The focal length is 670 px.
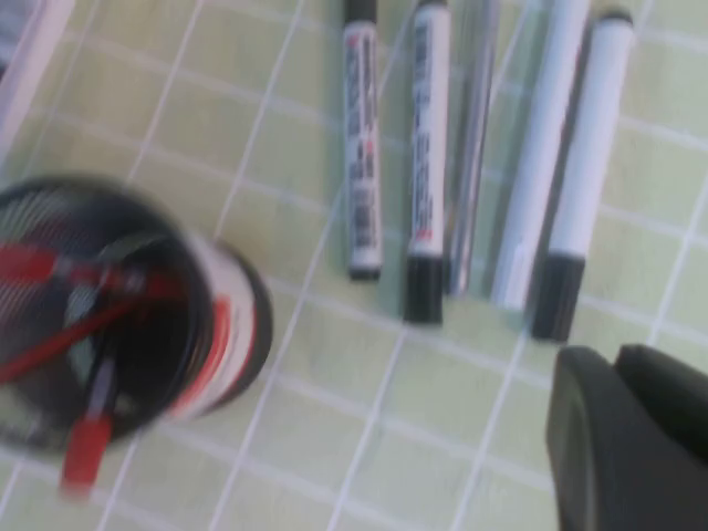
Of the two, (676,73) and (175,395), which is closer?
(175,395)

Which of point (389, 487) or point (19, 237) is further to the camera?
point (389, 487)

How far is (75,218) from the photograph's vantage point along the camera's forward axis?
0.230 m

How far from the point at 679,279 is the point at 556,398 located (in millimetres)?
193

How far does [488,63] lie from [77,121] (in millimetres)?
193

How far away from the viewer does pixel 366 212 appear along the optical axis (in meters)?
0.285

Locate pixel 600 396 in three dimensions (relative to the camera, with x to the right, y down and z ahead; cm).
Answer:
(3.5, 1.7, 9.3)

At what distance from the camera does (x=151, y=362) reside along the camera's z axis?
0.267 metres

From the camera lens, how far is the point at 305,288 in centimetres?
29.9

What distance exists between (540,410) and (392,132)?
137mm

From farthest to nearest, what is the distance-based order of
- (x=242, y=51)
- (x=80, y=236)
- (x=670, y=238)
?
(x=242, y=51)
(x=670, y=238)
(x=80, y=236)

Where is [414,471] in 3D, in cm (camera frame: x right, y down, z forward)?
(2.9, 8.4, 28.4)

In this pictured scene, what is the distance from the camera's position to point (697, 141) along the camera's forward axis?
11.07 inches

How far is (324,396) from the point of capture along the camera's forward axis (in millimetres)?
293

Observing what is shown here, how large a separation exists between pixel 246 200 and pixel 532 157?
127mm

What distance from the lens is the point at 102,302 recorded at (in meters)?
0.252

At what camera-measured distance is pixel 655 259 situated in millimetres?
279

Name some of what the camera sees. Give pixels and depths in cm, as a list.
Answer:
- pen holder [227,331]: 23.6 cm
